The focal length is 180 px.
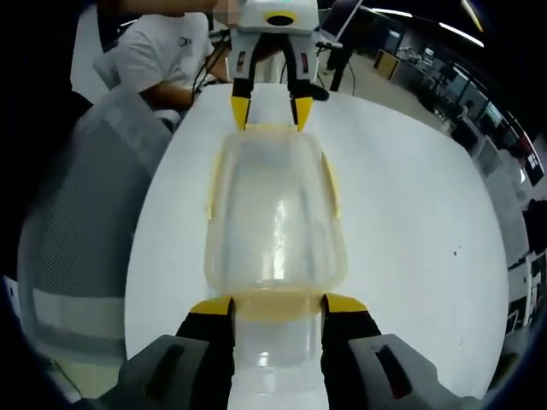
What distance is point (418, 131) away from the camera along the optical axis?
0.43m

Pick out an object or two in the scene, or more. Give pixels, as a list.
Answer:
- white shirt [158, 56]

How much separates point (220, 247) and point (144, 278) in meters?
0.13

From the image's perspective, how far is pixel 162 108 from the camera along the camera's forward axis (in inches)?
20.82

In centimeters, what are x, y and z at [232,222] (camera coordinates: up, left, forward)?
(-1.3, 4.7, 19.4)

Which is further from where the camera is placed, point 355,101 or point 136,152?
point 355,101

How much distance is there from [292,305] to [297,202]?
121 millimetres

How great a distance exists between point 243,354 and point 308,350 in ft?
0.25

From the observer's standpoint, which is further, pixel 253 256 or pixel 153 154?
pixel 153 154

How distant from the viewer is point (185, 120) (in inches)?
12.91

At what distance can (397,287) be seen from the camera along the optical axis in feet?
0.66

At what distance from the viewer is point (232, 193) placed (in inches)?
8.26

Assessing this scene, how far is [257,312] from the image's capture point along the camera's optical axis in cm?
11.1

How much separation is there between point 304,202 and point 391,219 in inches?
6.46

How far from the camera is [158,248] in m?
0.20

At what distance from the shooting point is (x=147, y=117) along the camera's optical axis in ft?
0.80

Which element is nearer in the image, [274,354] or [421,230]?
[274,354]

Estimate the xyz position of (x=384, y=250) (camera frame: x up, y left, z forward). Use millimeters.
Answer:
(-59, -160, 228)
